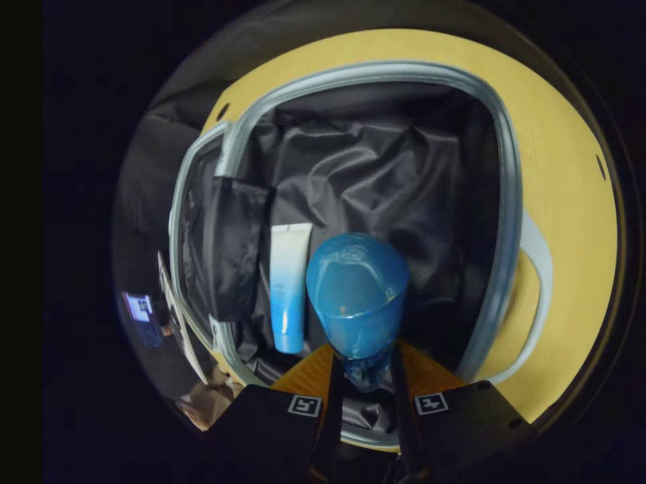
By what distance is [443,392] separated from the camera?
0.190ft

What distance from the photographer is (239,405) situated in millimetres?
61

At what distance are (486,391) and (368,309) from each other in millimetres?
68

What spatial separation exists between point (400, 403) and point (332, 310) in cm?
5.5

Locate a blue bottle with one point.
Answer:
(357, 292)

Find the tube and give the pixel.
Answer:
[289, 286]

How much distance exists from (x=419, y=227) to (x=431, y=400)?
0.513 feet

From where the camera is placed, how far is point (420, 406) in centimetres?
5.3

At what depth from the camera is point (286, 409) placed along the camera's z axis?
6.1cm

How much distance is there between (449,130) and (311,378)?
9.57 inches

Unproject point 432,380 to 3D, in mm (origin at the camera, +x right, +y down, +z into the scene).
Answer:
(49, 74, 74)

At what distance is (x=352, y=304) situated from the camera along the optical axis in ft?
0.240

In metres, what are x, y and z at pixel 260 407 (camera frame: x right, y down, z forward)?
(-0.030, 0.073, 0.062)

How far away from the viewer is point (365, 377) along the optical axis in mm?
102

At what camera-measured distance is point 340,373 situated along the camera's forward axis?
95 mm

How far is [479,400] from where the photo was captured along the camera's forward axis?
4.6cm
